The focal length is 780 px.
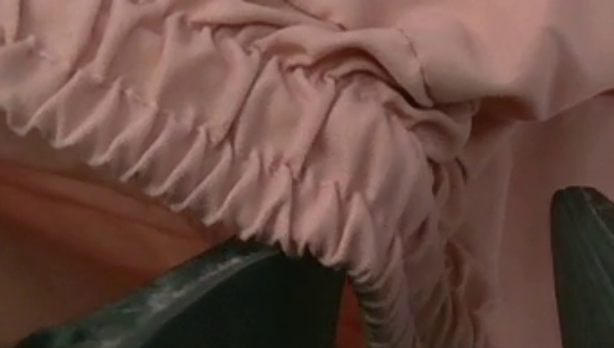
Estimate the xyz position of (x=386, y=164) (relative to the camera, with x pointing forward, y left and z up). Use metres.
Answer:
(0.101, -0.010, 0.001)

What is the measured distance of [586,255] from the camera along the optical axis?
110mm

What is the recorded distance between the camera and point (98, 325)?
0.09 m

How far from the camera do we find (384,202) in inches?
4.01

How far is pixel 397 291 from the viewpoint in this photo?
0.349 ft

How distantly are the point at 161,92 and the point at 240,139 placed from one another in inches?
0.44

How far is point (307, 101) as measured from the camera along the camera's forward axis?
0.10m

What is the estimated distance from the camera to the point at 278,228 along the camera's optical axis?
0.333 feet

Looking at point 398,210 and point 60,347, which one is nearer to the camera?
point 60,347

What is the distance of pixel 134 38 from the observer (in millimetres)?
104

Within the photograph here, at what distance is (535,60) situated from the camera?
11.2 cm

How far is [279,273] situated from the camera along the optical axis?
10.6 cm

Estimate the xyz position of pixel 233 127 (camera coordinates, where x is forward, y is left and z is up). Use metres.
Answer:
(0.103, 0.009, 0.006)

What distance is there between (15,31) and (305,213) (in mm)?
42

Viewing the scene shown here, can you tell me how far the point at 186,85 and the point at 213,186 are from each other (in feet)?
0.04

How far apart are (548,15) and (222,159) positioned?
0.06 meters

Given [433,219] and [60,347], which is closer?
[60,347]

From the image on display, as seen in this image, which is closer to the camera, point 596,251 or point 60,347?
point 60,347

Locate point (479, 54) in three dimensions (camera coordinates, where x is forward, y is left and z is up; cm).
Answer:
(11.1, -2.5, 1.7)
